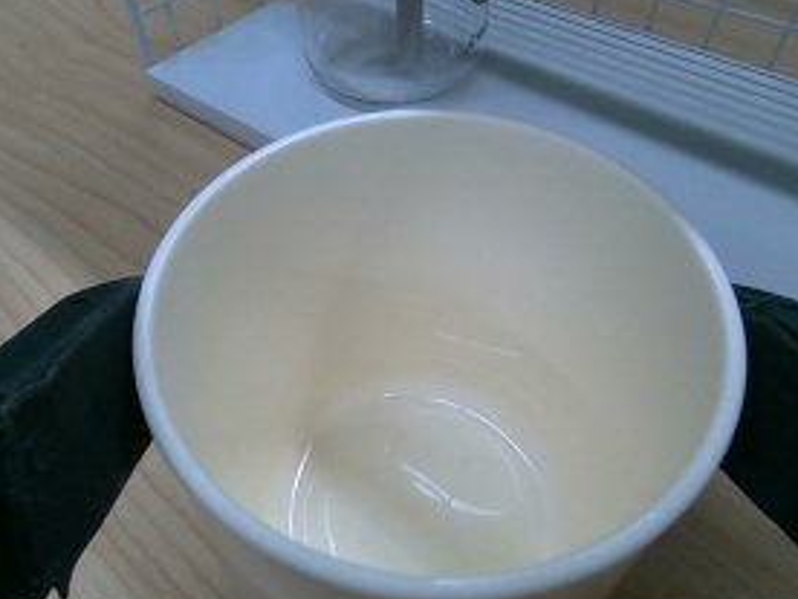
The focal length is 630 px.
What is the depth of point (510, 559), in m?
0.118
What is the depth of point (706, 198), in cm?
20.3
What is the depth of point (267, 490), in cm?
12.5
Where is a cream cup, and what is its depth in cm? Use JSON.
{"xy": [440, 377], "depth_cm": 15.2}
